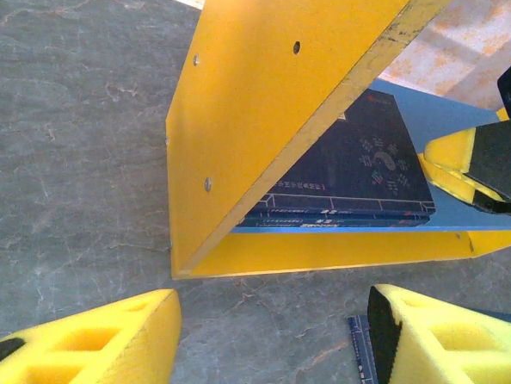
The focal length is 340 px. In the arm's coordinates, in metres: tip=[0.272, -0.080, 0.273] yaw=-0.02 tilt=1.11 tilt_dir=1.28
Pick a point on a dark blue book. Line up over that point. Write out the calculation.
Dark blue book: at (362, 169)
Going straight down, the gripper lands at: (133, 369)
Offset right in the picture ≈ 0.127 m
Offset up in the picture ≈ 0.139 m
Picture right, in the arm's axes = (cos(yaw), sin(yaw)) = (cos(-0.02), sin(-0.02)) = (1.000, -0.020)
Picture up, in the arm's axes = (-sin(yaw), cos(yaw)) = (0.020, 1.000)
Move = offset right × picture right + offset up × picture up = 0.127 × (1.000, -0.020) + 0.139 × (0.020, 1.000) = (0.130, 0.136) m
Goal = tip + move = (0.272, -0.080) + (0.130, 0.136) = (0.402, 0.056) m
Distance to move = √(0.130² + 0.136²) = 0.188 m
Lined up already (within 0.02 m)? 0.188 ≥ 0.02, so no
